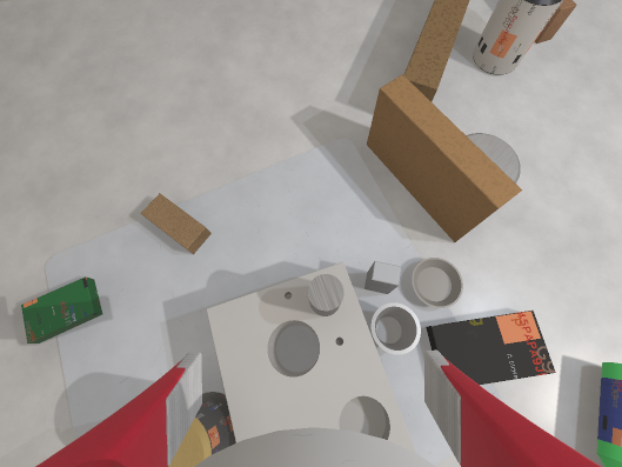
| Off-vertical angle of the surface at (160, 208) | 90° |
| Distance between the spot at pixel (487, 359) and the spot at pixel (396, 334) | 9.1 centimetres |
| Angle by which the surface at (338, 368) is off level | 0° |
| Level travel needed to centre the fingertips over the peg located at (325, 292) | 5.4 centimetres |
